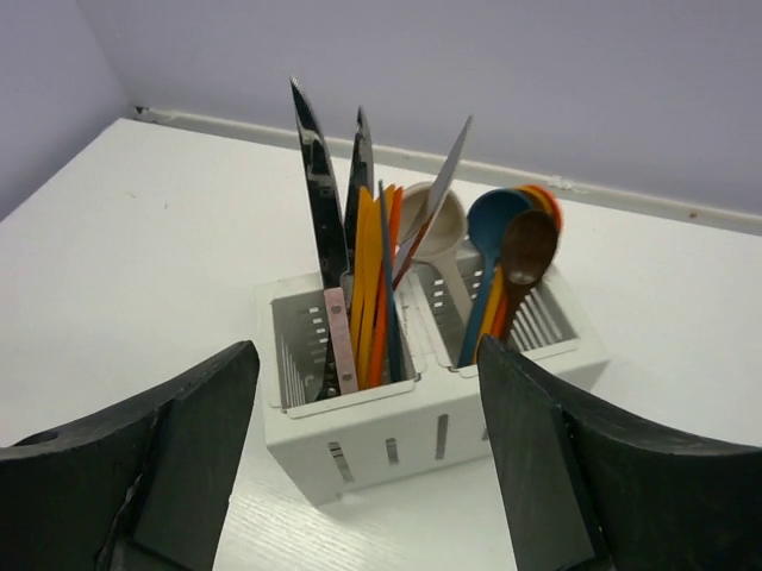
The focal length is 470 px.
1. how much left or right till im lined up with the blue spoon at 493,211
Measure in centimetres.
7.2 cm right
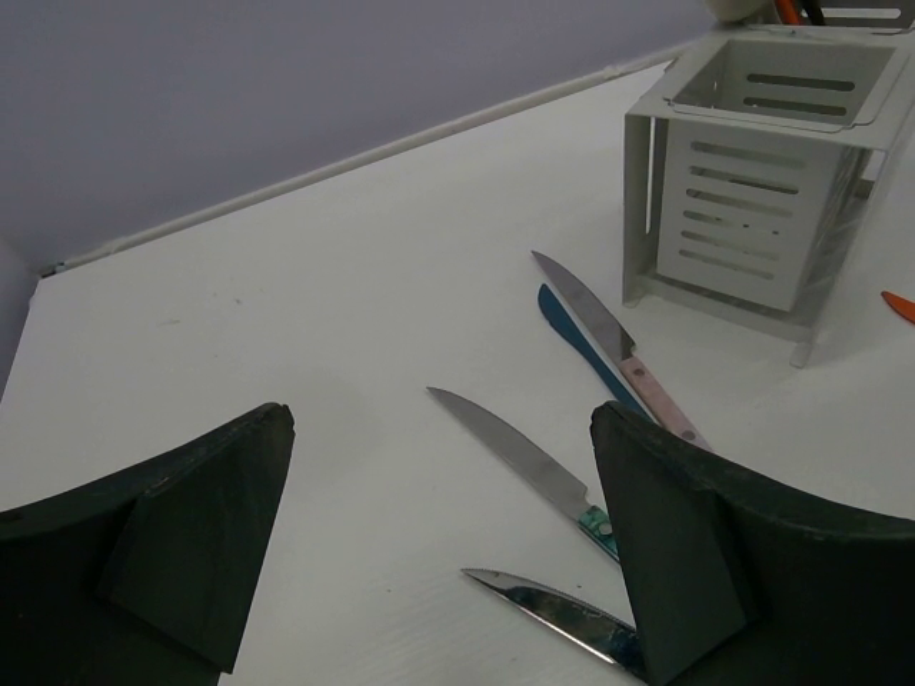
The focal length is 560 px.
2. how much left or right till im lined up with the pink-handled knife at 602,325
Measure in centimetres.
9.3 cm right
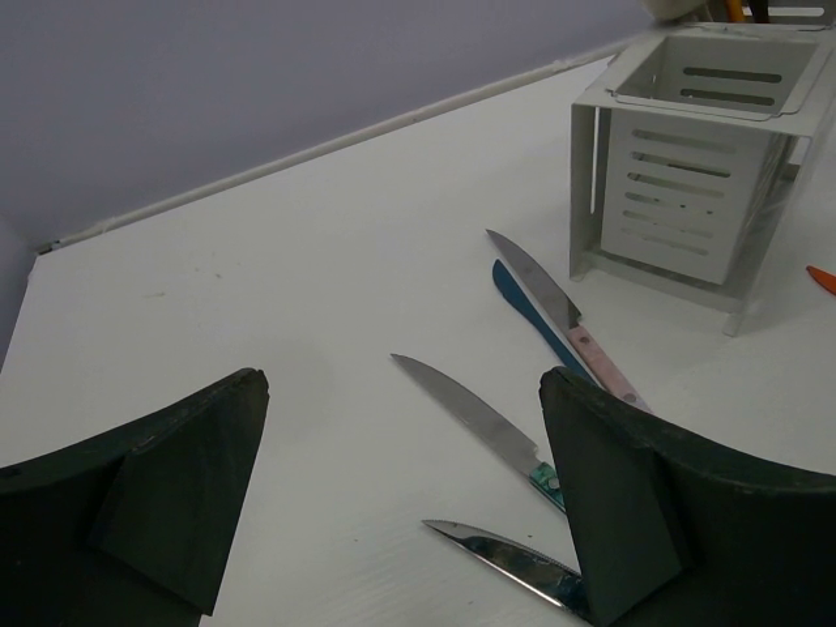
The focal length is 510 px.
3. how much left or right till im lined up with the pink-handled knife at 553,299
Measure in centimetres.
9.4 cm right
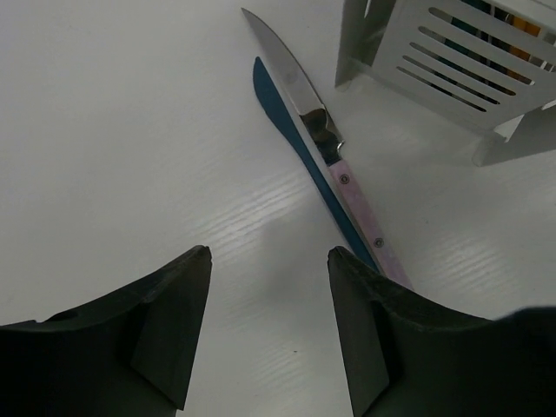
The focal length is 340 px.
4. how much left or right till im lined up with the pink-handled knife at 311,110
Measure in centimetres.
2.7 cm right
